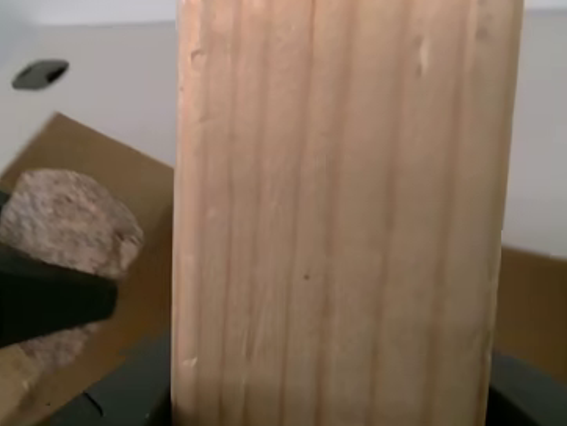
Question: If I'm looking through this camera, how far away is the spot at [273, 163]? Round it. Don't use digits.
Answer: six centimetres

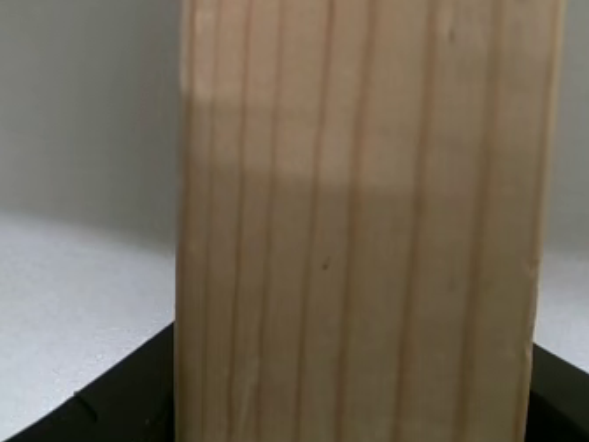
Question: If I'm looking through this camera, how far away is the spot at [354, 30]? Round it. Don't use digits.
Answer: six centimetres

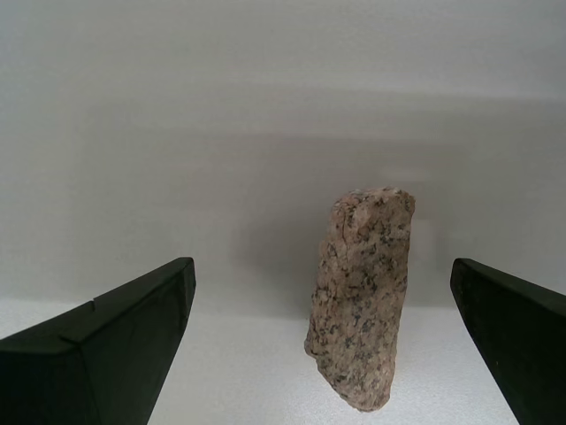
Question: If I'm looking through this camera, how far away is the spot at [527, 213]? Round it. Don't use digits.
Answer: twelve centimetres

